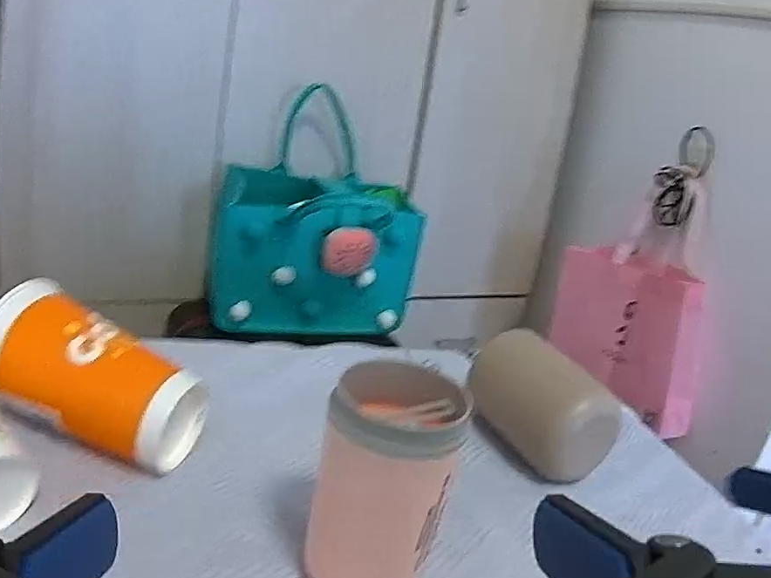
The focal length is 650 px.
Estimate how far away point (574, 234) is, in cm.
125.9
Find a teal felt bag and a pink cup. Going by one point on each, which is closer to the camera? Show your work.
Teal felt bag: at (308, 256), depth ≈ 91.3 cm
Pink cup: at (395, 433), depth ≈ 25.5 cm
Depths: 25.5 < 91.3
Closer: pink cup
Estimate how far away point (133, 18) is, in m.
0.849
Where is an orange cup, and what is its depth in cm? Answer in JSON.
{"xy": [51, 358], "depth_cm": 36.3}
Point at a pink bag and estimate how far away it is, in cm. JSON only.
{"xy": [627, 311], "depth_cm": 102.4}
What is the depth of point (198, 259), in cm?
107.2
